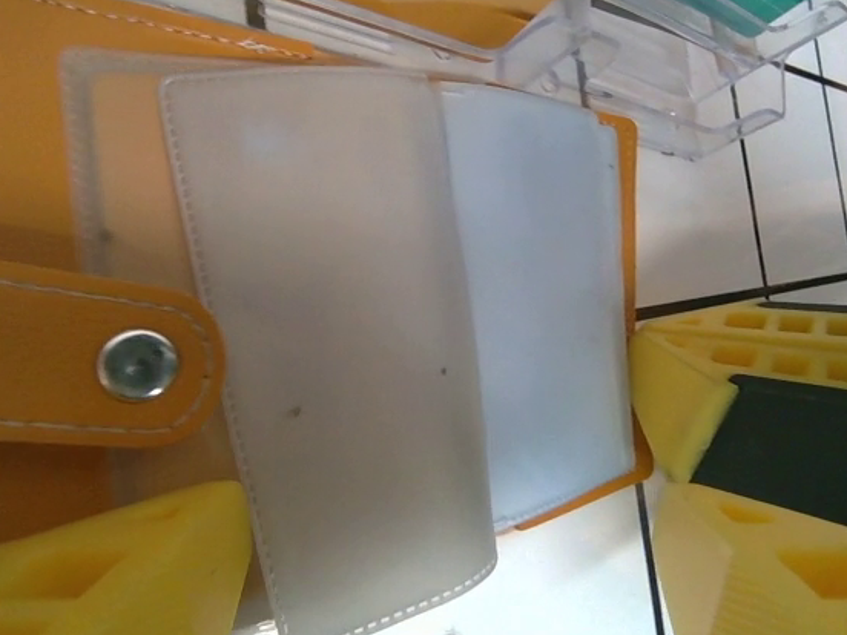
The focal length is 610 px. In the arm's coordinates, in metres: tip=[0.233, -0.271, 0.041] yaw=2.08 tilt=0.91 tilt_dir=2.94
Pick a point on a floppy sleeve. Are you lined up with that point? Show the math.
Floppy sleeve: pixel (339, 348)
Going straight down, the gripper lands at: (381, 495)
Error right in the image ≈ -0.010 m
Error up in the image ≈ 0.026 m
Image right, in the arm's axes = (cos(yaw), sin(yaw)) = (cos(2.08), sin(2.08)) = (-0.487, 0.873)
Image up, in the arm's axes = (-sin(yaw), cos(yaw)) = (-0.873, -0.487)
Move = error right × image right + error up × image up = -0.010 × (-0.487, 0.873) + 0.026 × (-0.873, -0.487) = (-0.018, -0.021) m
Target = tip + move = (0.233, -0.271) + (-0.018, -0.021) = (0.215, -0.292) m
Length of the move = √((-0.018)² + (-0.021)²) = 0.028 m
Lined up (within 0.02 m)? 0.028 ≥ 0.02, so no
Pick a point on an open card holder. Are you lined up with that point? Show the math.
Open card holder: pixel (17, 149)
Going straight down, the gripper lands at: (381, 495)
Error right in the image ≈ -0.059 m
Error up in the image ≈ 0.052 m
Image right, in the arm's axes = (cos(yaw), sin(yaw)) = (cos(2.08), sin(2.08)) = (-0.487, 0.873)
Image up, in the arm's axes = (-sin(yaw), cos(yaw)) = (-0.873, -0.487)
Move = error right × image right + error up × image up = -0.059 × (-0.487, 0.873) + 0.052 × (-0.873, -0.487) = (-0.017, -0.077) m
Target = tip + move = (0.233, -0.271) + (-0.017, -0.077) = (0.216, -0.348) m
Length of the move = √((-0.017)² + (-0.077)²) = 0.079 m
Lined up (within 0.02 m)? 0.079 ≥ 0.02, so no
